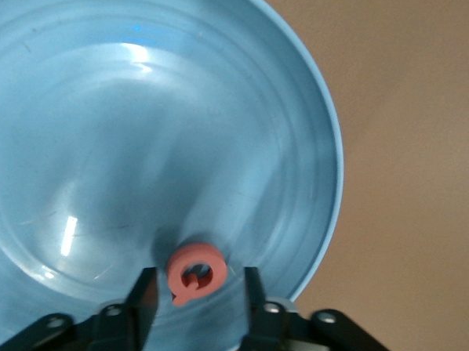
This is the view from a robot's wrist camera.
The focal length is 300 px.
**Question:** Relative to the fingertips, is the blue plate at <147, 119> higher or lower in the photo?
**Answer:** higher

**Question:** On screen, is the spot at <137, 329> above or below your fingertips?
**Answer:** below

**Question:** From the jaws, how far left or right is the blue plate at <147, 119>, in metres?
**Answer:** left: 0.022 metres

